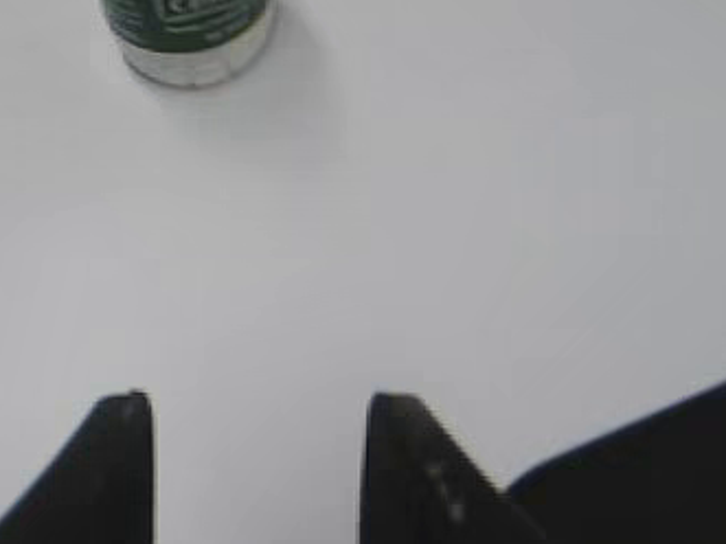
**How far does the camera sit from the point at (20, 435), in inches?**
Roughly 13.0 in from the viewpoint.

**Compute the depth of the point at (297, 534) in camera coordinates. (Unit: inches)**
It's 12.8 in away.

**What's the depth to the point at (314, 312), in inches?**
I'd say 13.8 in.

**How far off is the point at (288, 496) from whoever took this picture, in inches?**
Somewhere near 12.9 in.

